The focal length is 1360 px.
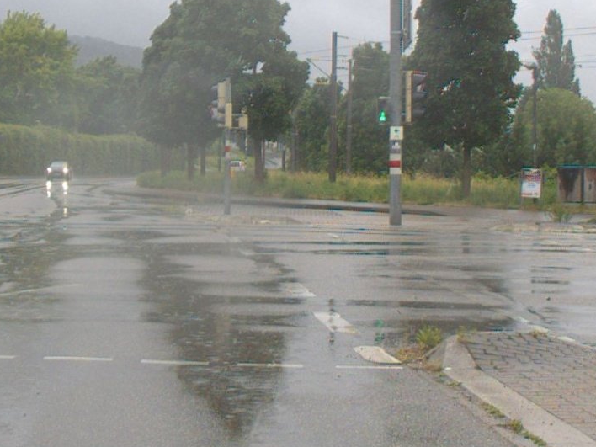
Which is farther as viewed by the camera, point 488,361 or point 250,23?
point 250,23

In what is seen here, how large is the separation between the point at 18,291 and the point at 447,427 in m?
7.65

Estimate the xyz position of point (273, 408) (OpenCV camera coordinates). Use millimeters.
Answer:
(-152, 1050, 8202)

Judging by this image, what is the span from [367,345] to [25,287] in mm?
5600

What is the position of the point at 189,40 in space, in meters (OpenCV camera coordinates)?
(-4.25, -6.87, 53.23)

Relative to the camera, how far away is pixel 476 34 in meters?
47.5

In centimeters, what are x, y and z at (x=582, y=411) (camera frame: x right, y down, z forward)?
(165, 104, 829)

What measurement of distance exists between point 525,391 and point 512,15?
38973mm

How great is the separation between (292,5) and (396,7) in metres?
22.9

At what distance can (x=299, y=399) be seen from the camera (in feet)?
27.9

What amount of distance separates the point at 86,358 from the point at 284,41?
150 ft

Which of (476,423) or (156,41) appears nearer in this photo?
(476,423)

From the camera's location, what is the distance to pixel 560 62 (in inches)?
313

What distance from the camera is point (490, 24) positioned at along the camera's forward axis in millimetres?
45602

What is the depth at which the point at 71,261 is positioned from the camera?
18.2 meters

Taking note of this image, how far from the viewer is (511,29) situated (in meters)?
46.5

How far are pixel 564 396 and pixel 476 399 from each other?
0.54 meters

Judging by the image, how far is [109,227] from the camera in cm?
2739

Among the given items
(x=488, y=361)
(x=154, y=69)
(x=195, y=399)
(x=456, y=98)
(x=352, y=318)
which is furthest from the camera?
(x=154, y=69)

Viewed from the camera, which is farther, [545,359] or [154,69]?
[154,69]

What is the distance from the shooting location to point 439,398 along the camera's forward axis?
8.68 m

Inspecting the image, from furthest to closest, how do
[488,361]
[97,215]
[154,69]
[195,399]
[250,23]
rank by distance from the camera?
[154,69] → [250,23] → [97,215] → [488,361] → [195,399]

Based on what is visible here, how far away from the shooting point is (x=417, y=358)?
10.5 metres
